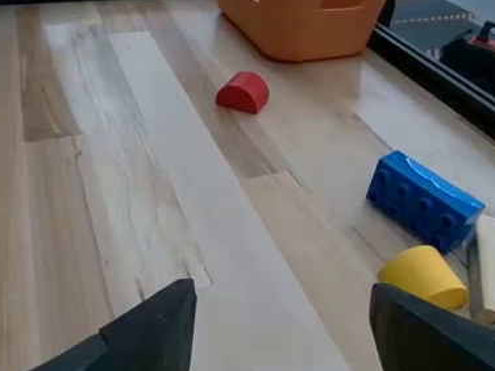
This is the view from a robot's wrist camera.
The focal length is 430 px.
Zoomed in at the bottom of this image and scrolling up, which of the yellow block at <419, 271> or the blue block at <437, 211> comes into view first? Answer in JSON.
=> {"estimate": "the yellow block"}
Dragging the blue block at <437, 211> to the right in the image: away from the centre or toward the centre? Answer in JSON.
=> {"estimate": "away from the centre"}
